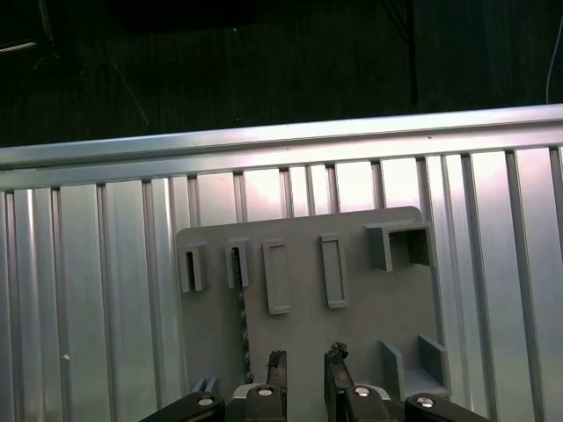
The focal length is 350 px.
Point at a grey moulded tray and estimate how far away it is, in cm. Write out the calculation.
Location: (348, 277)
Endpoints: (183, 331), (439, 306)
Size in the image = sqrt((439 - 183)^2 + (331 - 306)^2) = 257 px
Physical size: about 21.6 cm
Distance = focal length * physical size / size in the image = 350 * 21.6 / 257 = 29.4 cm
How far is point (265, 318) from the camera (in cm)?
28.8
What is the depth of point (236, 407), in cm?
10.9
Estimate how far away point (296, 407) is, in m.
0.285
